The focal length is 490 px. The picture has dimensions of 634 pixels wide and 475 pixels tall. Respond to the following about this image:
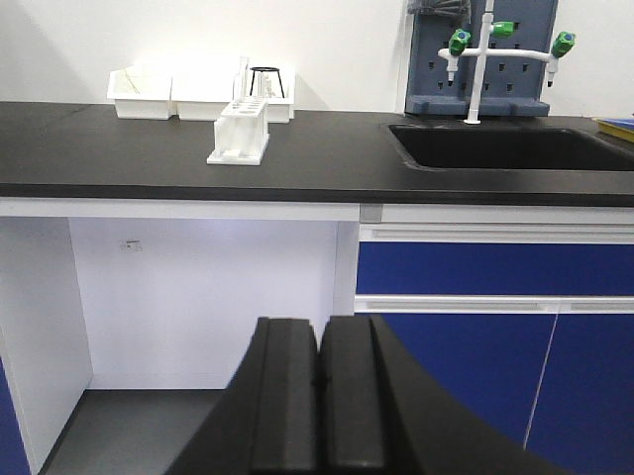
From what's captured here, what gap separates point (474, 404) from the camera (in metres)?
1.004

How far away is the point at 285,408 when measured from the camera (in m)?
0.082

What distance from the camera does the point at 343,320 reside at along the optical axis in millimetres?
110

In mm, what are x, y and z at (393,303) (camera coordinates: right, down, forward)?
(143, 150, 905)

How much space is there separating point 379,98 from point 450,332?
80.0 cm

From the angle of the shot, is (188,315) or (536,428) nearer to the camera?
(536,428)

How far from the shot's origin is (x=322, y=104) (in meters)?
1.482

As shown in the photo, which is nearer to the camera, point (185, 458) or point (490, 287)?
point (185, 458)

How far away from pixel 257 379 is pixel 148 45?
1.492m

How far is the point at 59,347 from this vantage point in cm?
117.2

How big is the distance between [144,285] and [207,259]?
7.06 inches

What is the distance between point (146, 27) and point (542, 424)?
55.08 inches

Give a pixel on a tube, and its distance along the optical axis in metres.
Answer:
(243, 81), 1.340 metres

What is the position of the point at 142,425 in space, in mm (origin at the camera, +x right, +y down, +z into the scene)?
(-439, 513, 1249)

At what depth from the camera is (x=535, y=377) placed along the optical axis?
0.984 meters

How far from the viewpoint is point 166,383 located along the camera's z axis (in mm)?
1368

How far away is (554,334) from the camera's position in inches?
37.41

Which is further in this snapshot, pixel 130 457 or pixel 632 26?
pixel 632 26
